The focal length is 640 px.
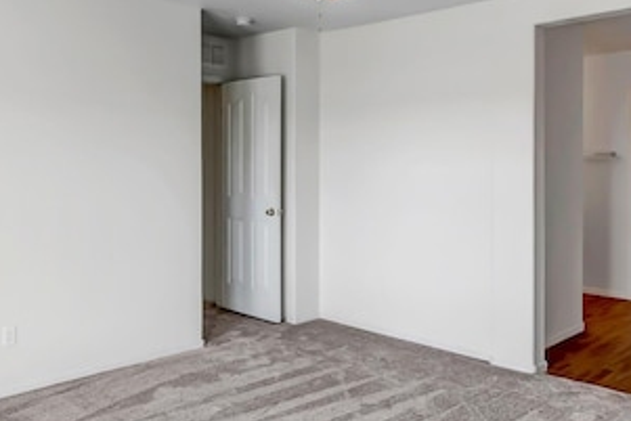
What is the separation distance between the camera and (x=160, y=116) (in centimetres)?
436

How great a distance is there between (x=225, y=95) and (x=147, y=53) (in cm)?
145

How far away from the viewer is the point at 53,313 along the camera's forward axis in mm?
3900

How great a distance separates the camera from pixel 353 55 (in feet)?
17.2

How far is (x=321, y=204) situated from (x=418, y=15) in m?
1.76

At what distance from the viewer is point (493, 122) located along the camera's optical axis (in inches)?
173

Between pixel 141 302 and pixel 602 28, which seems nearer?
pixel 141 302

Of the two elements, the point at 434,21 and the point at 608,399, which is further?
the point at 434,21

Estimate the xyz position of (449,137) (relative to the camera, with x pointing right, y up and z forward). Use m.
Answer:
(0.96, 0.54, 4.66)

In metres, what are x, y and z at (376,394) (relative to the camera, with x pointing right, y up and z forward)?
(0.34, -1.06, 3.84)

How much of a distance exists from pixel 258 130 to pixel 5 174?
2241 mm

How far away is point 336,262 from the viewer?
550 centimetres

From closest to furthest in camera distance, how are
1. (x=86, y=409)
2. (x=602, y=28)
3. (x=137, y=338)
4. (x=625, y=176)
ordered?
(x=86, y=409)
(x=137, y=338)
(x=602, y=28)
(x=625, y=176)

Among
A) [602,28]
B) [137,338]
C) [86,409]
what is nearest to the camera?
[86,409]

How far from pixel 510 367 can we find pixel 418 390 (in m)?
0.80

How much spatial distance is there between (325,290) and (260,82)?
186 centimetres

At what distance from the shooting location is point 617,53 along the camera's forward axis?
664 cm

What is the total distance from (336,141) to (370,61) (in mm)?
726

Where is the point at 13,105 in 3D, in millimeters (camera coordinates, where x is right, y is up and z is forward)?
(-1768, 616, 3631)

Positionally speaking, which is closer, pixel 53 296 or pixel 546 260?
pixel 53 296

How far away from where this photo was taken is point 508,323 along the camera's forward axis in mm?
4375

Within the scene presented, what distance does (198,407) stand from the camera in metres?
3.59

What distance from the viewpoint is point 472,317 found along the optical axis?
15.2 feet
